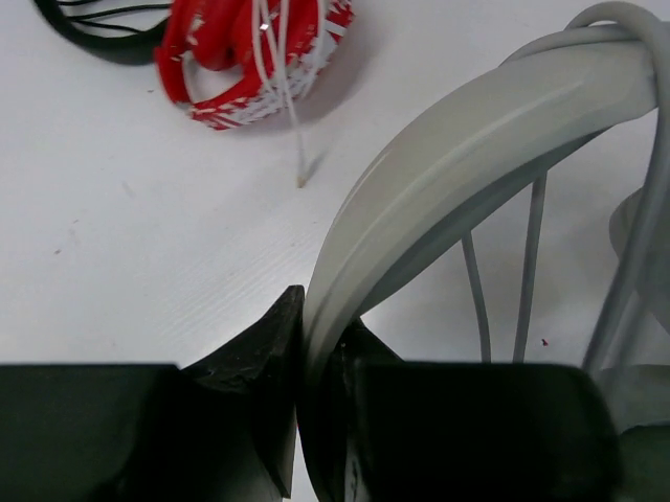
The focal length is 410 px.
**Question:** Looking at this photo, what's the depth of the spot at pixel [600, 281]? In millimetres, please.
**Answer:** Roughly 289 millimetres.

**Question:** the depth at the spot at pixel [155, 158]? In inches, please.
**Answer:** Roughly 13.9 inches.

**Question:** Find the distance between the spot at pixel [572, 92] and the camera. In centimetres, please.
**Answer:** Roughly 8.2 centimetres.

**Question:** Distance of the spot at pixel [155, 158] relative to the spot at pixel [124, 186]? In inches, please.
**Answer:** Roughly 1.5 inches.

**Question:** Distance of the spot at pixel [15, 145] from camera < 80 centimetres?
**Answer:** Yes.

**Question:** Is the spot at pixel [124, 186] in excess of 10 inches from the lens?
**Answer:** Yes.

